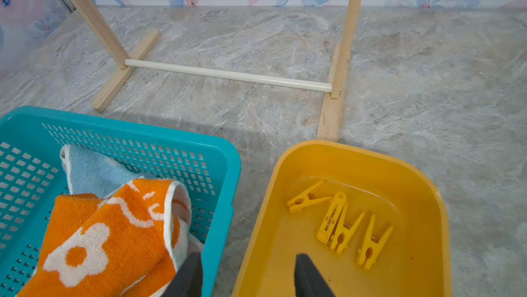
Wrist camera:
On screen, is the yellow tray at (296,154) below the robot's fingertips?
no
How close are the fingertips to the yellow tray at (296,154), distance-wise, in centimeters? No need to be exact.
20
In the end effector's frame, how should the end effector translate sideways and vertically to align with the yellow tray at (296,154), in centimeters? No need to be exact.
right 5, down 6
